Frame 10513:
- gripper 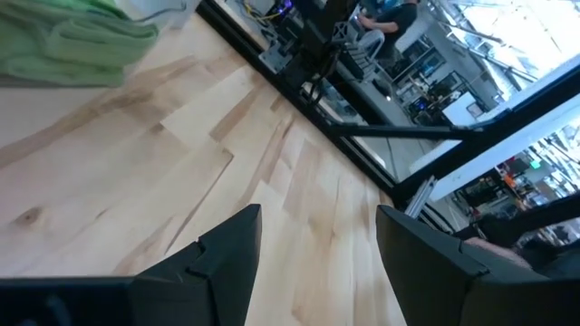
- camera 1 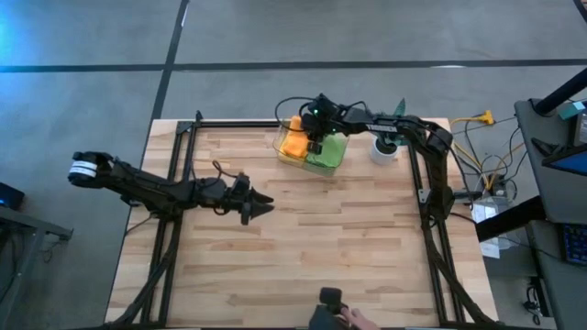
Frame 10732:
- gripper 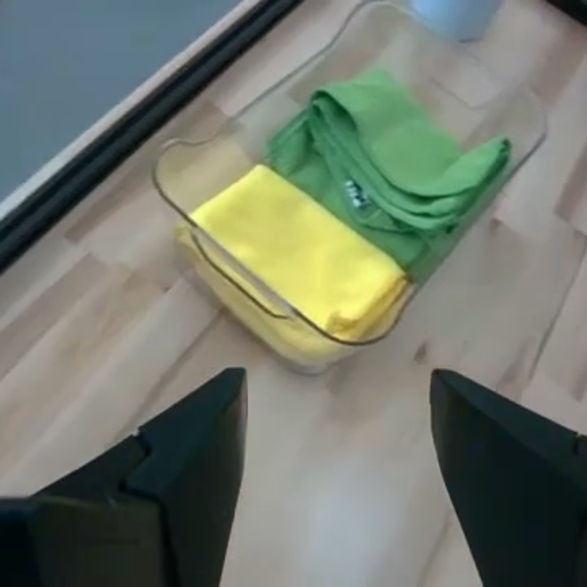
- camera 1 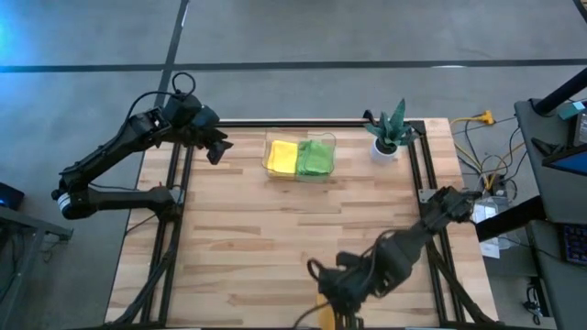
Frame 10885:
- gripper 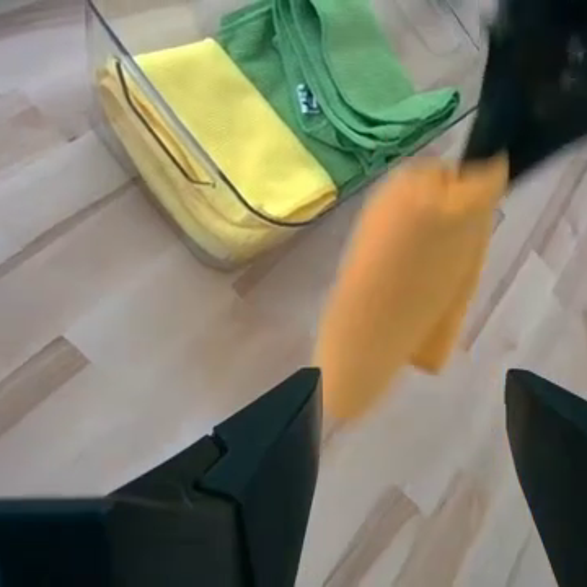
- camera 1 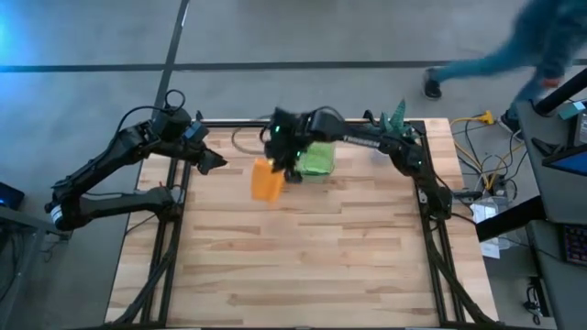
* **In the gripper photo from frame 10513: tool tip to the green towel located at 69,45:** 236 mm
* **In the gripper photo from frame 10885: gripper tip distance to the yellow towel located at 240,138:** 287 mm
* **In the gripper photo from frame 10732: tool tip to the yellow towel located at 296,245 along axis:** 270 mm
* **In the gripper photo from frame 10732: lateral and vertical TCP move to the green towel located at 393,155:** right by 67 mm, up by 20 mm
